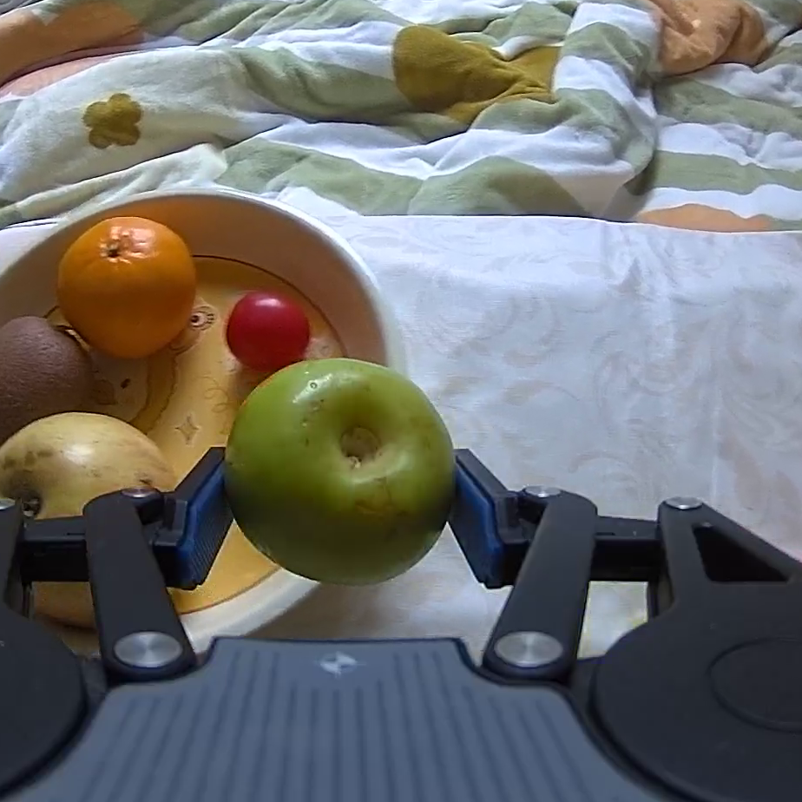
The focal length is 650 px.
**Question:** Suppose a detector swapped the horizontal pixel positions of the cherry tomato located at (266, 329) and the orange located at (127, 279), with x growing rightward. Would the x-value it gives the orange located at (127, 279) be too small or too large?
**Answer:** too large

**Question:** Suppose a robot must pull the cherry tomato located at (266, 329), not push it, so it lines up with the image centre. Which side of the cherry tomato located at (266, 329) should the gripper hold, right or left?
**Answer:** right

